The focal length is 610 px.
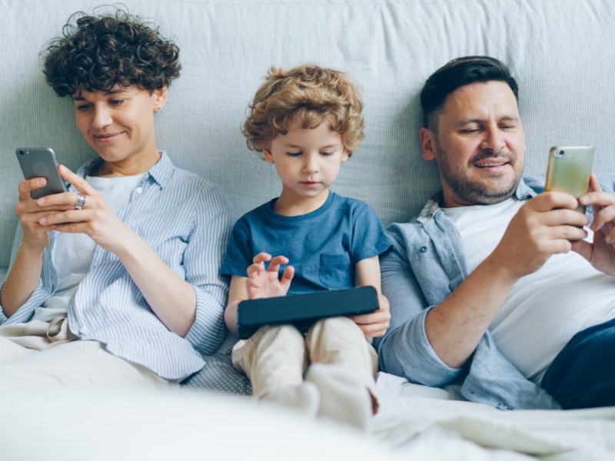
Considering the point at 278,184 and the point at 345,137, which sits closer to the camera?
the point at 345,137

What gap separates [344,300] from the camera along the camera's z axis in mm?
1014

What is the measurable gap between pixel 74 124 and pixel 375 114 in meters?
0.77

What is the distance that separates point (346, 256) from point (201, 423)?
0.84 m

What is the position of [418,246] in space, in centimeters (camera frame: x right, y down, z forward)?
(25, 4, 136)

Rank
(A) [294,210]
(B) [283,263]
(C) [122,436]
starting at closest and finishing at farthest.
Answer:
(C) [122,436]
(B) [283,263]
(A) [294,210]

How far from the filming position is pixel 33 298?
1.33 meters

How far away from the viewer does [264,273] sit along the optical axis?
1.14 m

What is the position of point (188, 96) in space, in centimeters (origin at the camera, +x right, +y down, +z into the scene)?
(-30, -34, 156)

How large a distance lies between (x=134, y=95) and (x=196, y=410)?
1.06 metres

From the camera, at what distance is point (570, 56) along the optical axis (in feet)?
4.97

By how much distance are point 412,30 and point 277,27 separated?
1.14 feet

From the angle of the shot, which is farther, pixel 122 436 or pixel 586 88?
pixel 586 88

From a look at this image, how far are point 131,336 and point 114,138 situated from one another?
48 centimetres

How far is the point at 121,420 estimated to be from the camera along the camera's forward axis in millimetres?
520

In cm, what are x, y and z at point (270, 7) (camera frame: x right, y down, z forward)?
(-10, -58, 159)

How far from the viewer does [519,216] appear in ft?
3.67

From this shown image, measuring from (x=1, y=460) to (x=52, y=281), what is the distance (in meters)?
0.92

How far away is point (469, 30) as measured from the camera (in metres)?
1.56

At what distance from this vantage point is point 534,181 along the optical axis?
1469mm

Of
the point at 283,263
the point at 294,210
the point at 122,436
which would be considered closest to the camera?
the point at 122,436

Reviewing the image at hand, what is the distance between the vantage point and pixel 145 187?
1457 mm
